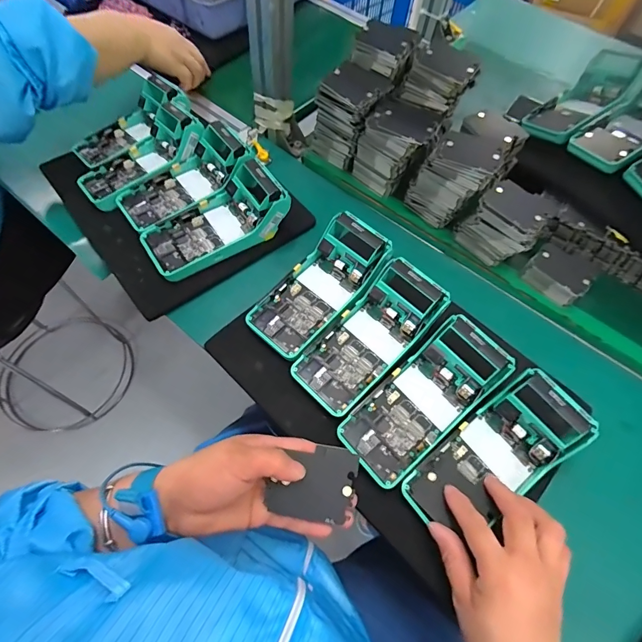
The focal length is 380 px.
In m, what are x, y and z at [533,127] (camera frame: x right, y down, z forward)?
(0.299, -0.272, 0.537)

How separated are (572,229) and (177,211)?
49.3cm

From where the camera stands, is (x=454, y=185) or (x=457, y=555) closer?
(x=457, y=555)

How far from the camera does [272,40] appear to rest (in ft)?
1.482

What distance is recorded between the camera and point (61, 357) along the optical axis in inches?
42.96

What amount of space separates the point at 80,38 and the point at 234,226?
28.2 cm

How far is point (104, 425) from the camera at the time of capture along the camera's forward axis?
3.591ft

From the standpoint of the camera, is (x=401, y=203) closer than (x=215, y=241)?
No

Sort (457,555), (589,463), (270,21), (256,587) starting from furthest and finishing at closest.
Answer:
(270,21), (589,463), (457,555), (256,587)

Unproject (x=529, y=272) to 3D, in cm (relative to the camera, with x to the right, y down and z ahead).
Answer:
(25.1, -5.8, 45.9)

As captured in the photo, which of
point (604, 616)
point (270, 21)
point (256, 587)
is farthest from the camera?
point (270, 21)

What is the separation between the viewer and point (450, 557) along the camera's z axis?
0.983ft

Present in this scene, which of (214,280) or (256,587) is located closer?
(256,587)

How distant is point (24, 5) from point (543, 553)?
0.698 m

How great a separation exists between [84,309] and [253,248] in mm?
823

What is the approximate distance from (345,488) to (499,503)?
126mm

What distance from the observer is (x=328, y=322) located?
0.413 m

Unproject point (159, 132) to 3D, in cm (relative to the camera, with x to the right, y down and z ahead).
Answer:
(-21.7, -25.3, 51.3)

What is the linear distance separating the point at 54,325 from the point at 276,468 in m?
1.069

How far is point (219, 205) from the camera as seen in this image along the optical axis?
483mm

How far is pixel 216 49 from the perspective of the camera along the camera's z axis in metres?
0.745

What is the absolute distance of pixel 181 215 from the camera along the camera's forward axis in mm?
470

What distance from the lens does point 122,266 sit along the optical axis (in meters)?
0.459
